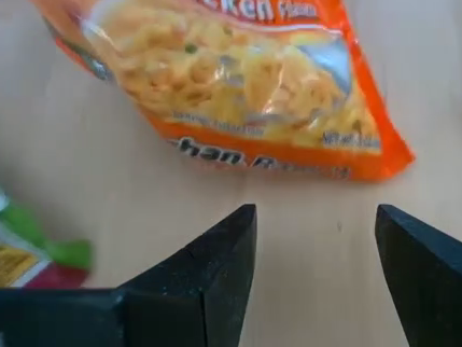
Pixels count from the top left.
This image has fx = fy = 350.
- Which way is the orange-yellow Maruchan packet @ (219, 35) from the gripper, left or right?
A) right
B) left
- B) left
